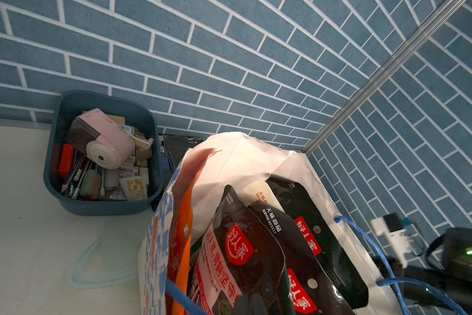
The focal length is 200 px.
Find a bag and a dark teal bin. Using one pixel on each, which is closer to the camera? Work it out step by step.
Bag: pixel (232, 159), depth ≈ 21.4 cm
Dark teal bin: pixel (76, 102), depth ≈ 38.4 cm
Depths: 21.4 < 38.4
Answer: bag
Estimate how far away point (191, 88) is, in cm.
46.8
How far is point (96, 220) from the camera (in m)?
0.346
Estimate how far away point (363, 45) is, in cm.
55.8
